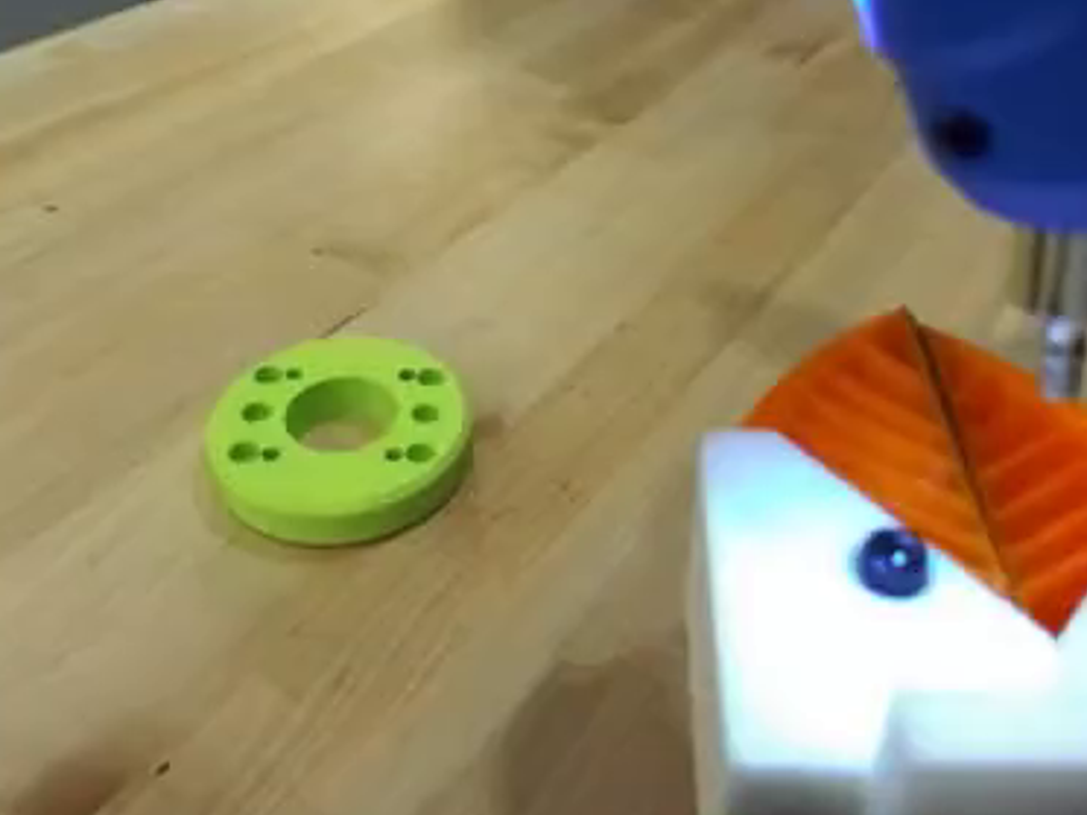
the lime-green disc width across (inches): 3.4
